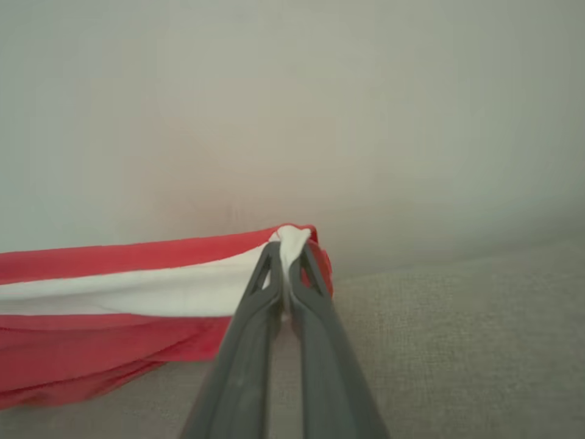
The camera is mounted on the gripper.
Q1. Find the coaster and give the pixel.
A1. not in this picture

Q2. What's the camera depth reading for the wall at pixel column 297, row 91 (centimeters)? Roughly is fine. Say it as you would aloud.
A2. twenty-nine centimetres

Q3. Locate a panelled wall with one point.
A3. no panelled wall in this image

